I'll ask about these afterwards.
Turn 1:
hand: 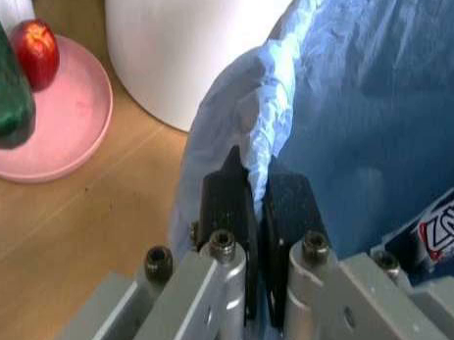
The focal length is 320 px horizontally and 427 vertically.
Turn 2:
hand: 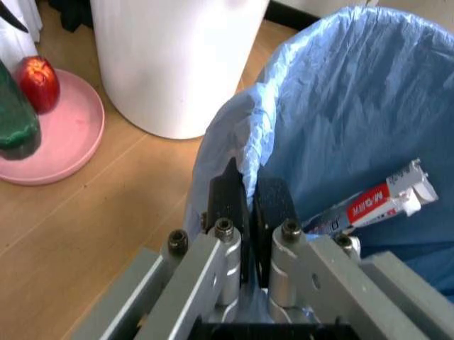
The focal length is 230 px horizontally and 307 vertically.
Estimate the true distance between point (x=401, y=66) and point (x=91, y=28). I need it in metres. roughly 0.695 m
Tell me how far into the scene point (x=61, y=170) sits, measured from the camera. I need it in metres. roughly 0.420 m
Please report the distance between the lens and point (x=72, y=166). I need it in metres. roughly 0.428 m
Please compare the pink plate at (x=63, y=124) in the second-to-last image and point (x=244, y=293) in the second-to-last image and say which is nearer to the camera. point (x=244, y=293) in the second-to-last image
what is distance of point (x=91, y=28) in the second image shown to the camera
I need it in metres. roughly 0.608 m
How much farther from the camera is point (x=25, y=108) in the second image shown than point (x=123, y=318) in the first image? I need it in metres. 0.310 m
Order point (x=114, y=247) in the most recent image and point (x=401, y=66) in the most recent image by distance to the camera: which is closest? point (x=401, y=66) in the most recent image
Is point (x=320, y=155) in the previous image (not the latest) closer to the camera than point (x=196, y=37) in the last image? yes
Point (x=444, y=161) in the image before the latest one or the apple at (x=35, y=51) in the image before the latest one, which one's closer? point (x=444, y=161) in the image before the latest one
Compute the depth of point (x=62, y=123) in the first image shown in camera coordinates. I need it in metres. roughly 0.494 m
